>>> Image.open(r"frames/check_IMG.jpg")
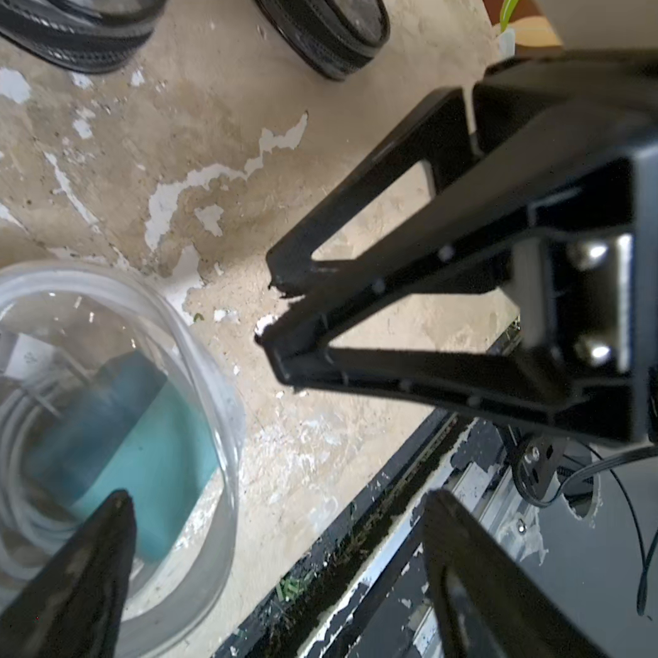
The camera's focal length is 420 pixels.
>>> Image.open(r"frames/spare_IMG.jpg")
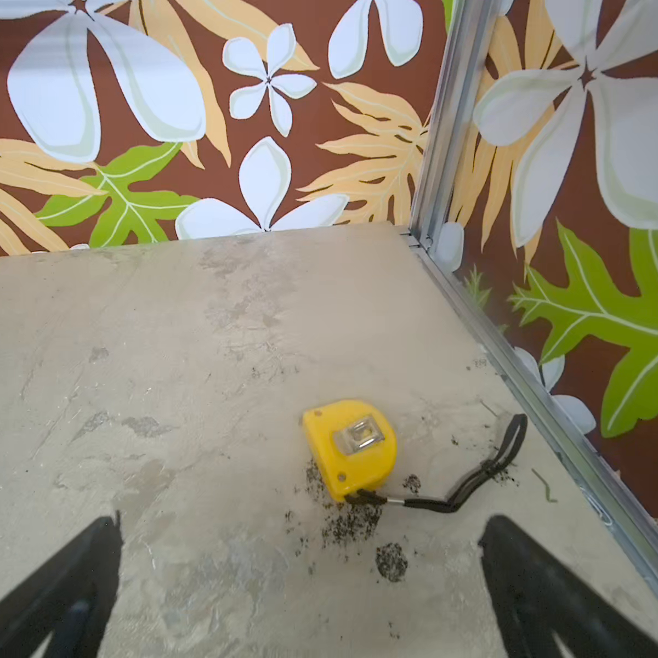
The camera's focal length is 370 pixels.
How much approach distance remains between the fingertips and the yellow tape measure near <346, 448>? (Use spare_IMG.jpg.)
4.6 inches
